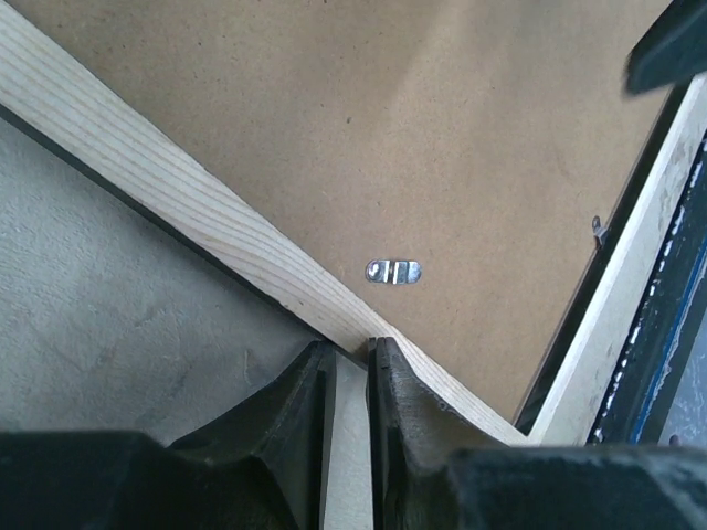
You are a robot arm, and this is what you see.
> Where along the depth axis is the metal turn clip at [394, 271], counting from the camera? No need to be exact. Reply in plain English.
Roughly 16 cm.
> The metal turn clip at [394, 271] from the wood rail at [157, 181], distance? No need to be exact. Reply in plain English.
8 cm or so.
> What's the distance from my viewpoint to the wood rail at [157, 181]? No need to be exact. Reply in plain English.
Roughly 11 cm from the viewpoint.
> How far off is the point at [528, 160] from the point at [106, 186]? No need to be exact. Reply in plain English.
Close to 16 cm.
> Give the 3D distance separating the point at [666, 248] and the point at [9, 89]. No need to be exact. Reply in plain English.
~38 cm
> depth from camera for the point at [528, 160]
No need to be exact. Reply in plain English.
20 cm or so.
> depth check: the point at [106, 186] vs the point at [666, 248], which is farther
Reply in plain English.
The point at [666, 248] sits farther back.
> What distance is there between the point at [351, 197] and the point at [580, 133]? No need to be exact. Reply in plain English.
About 14 cm, straight-line.
